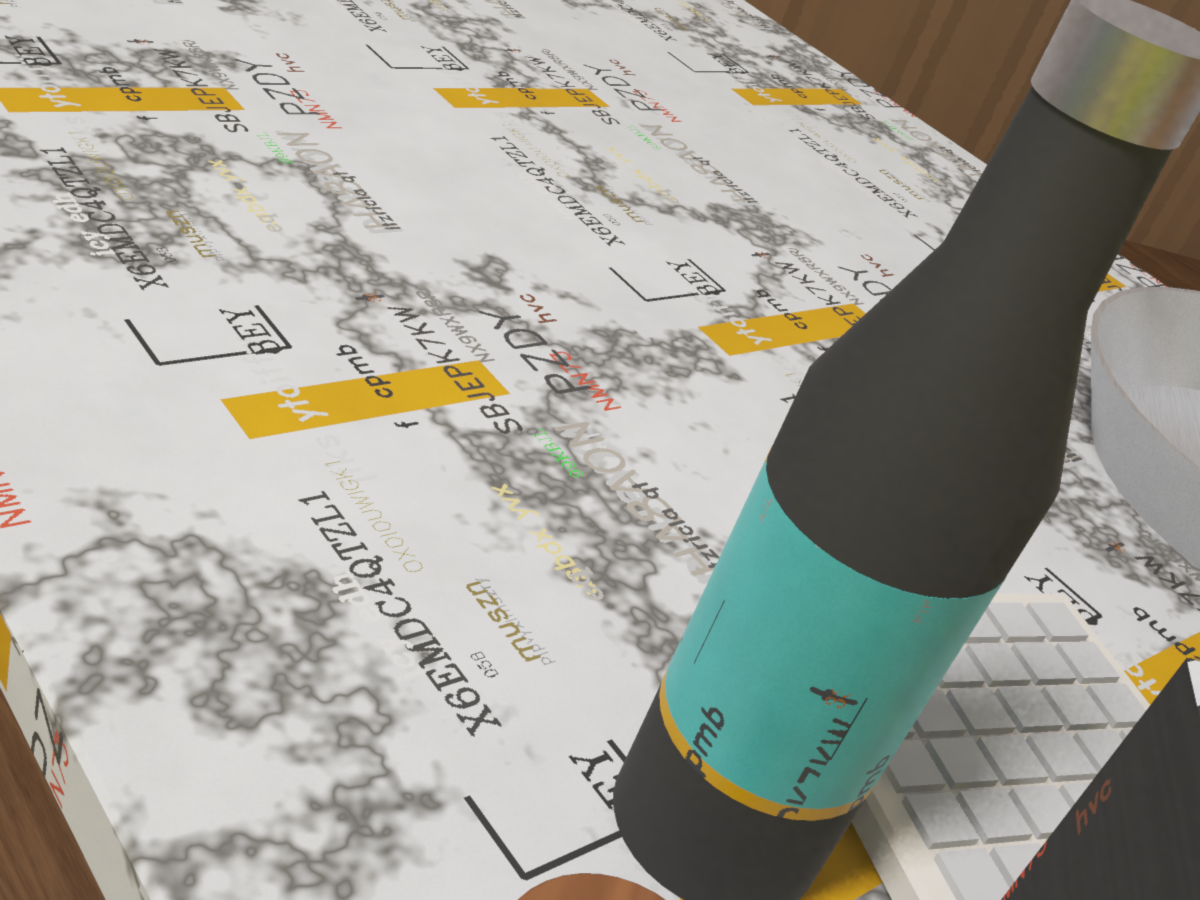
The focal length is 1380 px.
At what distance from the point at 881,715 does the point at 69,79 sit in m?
0.476

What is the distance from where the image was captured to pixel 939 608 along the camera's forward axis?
11.59 inches

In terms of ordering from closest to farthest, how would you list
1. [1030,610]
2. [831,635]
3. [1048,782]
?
[831,635] → [1048,782] → [1030,610]

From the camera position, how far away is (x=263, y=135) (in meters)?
0.623

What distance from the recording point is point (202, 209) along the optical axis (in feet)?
1.821

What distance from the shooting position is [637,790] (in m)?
0.358

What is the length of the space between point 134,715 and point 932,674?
19.7cm

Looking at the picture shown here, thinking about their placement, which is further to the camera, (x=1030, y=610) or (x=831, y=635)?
(x=1030, y=610)

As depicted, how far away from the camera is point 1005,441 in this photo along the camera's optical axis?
27.5 centimetres

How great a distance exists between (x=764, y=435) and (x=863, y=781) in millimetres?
232

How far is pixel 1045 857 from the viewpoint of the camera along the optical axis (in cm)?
20.8

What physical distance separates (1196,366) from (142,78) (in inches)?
20.94

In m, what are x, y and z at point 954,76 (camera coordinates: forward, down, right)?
(2.929, -0.793, 0.753)

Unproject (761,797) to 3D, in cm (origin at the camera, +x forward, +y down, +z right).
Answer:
(33.0, 8.3, 3.9)

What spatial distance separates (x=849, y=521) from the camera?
0.942 ft

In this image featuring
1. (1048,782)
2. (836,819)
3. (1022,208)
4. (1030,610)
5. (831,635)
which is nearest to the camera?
(1022,208)

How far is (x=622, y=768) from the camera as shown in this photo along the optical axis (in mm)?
375

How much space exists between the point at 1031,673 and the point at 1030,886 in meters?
0.252

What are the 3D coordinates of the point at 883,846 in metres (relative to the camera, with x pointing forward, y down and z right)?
(0.378, 0.109, 0.078)

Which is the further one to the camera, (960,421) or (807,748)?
(807,748)

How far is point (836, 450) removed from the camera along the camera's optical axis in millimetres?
285

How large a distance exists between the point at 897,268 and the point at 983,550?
0.455 meters

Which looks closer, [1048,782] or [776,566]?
[776,566]
